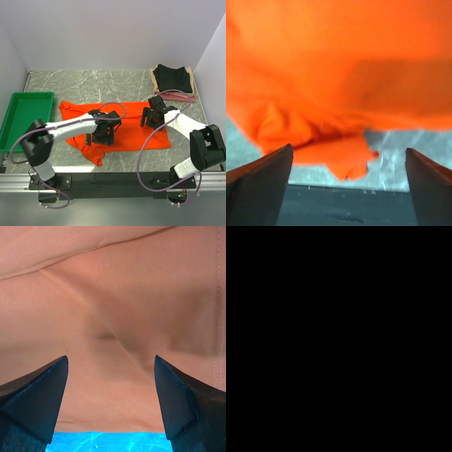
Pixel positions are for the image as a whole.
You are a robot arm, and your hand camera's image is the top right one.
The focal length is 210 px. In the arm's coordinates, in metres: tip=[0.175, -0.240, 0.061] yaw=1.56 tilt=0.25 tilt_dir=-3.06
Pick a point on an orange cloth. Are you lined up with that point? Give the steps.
Orange cloth: pixel (362, 78)
Spot straight below the gripper: (351, 119)
Gap right in the image: about 0.009 m
Gap up in the image: about 0.036 m
Image right, in the arm's axes = (cos(yaw), sin(yaw)) = (cos(1.56), sin(1.56)) = (0.011, 1.000)
Image up, in the arm's axes = (-sin(yaw), cos(yaw)) = (-1.000, 0.011)
Move = gap right * image right + gap up * image up = 0.009 * (0.011, 1.000) + 0.036 * (-1.000, 0.011) = (-0.036, 0.009) m
New position = tip + move = (0.175, -0.240) + (-0.036, 0.009) = (0.139, -0.231) m
Length of the move = sqrt((-0.036)^2 + 0.009^2) = 0.037 m
Lined up (within 0.02 m)? 0.037 >= 0.02, so no
